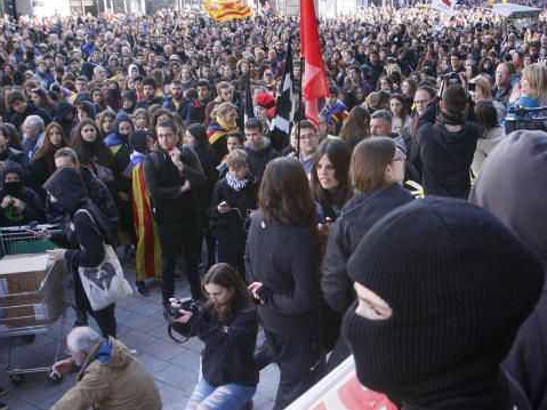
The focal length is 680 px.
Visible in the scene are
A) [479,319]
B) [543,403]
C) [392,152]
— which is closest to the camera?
[479,319]

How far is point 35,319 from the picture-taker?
632 cm

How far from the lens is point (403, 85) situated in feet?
38.6

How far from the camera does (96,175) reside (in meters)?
7.74

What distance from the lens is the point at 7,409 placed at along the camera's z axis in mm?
6013

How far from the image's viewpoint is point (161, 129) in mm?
7219

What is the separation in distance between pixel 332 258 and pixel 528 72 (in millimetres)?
4576

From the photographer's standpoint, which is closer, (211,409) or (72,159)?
(211,409)

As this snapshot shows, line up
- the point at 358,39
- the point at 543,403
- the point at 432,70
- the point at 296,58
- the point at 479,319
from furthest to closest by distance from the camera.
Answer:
1. the point at 358,39
2. the point at 296,58
3. the point at 432,70
4. the point at 543,403
5. the point at 479,319

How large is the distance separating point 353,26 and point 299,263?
82.2 ft

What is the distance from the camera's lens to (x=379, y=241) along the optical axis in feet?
4.05

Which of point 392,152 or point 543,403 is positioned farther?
point 392,152

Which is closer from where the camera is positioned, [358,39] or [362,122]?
[362,122]

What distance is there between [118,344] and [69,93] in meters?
10.5

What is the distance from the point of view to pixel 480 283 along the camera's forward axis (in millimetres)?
1173

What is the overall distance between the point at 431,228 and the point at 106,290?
5.50m

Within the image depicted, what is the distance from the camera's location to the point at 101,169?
8.18m

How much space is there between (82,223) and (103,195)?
0.96 meters

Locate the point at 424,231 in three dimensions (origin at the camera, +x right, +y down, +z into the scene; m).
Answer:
(0.27, 0.05, 1.20)

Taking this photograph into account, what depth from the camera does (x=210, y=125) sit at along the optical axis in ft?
30.2

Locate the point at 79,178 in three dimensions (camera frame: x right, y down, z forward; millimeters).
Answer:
(-1786, -228, 6512)

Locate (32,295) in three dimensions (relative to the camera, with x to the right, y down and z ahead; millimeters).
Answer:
(-2160, 823, 6262)

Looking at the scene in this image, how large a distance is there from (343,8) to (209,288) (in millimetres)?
57396
